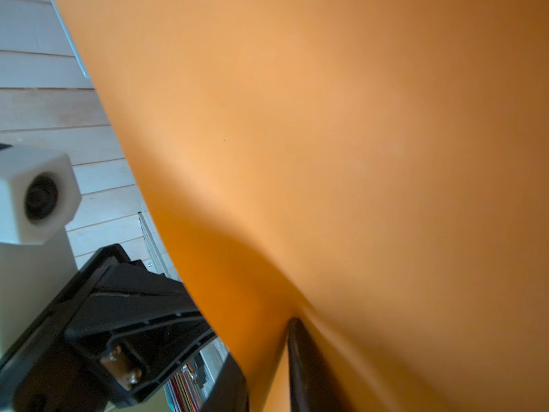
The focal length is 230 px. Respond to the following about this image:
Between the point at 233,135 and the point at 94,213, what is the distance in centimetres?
61.5

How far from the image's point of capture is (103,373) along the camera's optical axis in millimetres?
107

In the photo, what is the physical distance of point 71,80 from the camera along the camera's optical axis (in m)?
0.414

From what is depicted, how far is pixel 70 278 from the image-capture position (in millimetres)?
124

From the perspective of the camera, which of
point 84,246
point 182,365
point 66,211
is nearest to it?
point 66,211

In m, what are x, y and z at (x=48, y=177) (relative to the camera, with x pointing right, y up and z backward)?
(-0.091, 0.011, -0.092)

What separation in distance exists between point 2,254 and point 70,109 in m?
0.476

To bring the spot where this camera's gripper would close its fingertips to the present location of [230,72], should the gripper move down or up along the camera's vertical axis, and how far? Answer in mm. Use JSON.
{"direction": "up", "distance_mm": 79}

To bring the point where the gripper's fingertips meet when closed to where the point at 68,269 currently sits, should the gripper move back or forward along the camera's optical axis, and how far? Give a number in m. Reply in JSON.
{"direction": "forward", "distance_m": 0.027}

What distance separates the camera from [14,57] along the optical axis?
1.195 feet

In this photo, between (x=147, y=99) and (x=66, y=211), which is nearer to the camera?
(x=147, y=99)

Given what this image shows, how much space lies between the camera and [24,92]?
1.269 feet

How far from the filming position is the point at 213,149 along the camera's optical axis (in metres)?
0.067

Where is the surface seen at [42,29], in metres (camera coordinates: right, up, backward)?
(-0.375, 0.268, -0.368)

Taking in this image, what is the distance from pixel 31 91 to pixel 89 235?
0.289m

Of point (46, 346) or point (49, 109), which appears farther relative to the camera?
point (49, 109)

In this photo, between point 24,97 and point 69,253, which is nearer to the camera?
point 69,253

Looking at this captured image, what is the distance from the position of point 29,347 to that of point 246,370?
9.1 cm

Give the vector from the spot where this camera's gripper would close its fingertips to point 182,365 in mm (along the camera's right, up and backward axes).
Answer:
(-49, -28, -26)

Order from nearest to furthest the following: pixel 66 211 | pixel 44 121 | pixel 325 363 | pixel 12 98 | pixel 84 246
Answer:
pixel 325 363 → pixel 66 211 → pixel 12 98 → pixel 44 121 → pixel 84 246

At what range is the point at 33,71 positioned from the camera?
382mm

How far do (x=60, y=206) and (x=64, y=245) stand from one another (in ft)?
0.119

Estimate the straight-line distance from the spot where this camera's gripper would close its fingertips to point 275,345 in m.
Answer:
0.014

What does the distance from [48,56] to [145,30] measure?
50.5 cm

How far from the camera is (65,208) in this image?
9.8cm

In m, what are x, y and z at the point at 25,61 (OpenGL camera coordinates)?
(-0.408, 0.221, -0.373)

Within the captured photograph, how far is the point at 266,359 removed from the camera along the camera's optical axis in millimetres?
78
